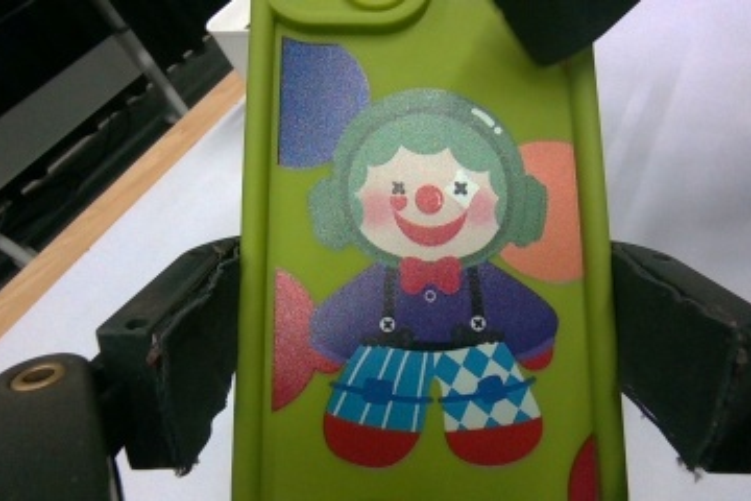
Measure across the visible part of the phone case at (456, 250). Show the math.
Physical size ≈ 6.3 cm
Endpoints: (243, 250), (608, 250)
Apparent size = 608 − 243 = 365 px
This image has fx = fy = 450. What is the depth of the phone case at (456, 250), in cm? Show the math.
Depth = focal length × physical size ÷ apparent size = 450 × 6.3 ÷ 365 = 7.8 cm
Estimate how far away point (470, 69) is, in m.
0.084
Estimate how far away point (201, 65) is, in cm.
209.8
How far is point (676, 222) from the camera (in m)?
0.240
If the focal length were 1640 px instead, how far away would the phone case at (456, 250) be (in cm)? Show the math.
Depth = focal length × physical size ÷ apparent size = 1640 × 6.3 ÷ 365 = 28.3 cm
